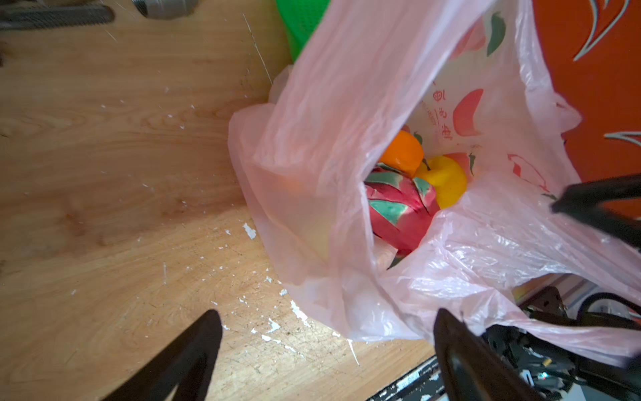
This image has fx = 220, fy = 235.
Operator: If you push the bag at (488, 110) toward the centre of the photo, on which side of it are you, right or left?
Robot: Right
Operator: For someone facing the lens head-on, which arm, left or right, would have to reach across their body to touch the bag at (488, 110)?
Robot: Right
